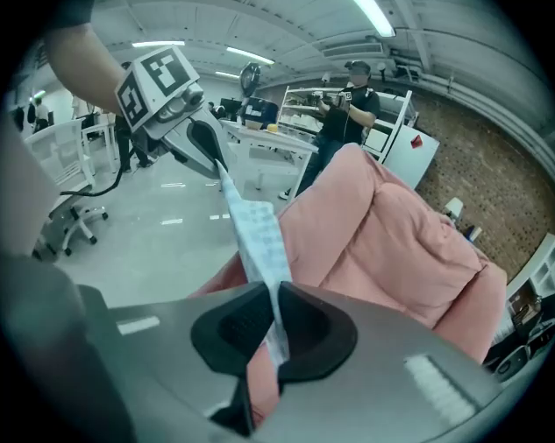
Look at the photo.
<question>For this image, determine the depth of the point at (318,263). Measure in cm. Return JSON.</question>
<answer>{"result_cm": 25.5}</answer>
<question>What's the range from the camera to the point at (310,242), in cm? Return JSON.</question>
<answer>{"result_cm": 23.0}</answer>
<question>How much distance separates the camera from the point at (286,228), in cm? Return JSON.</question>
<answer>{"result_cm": 22.4}</answer>
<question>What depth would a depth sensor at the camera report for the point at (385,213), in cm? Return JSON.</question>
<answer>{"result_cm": 23.6}</answer>
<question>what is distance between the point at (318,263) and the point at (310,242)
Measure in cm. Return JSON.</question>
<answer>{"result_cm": 5.9}</answer>
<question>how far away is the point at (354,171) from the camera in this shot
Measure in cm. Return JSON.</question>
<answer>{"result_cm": 24.3}</answer>
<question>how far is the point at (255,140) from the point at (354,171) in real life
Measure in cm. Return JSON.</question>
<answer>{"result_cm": 62.5}</answer>
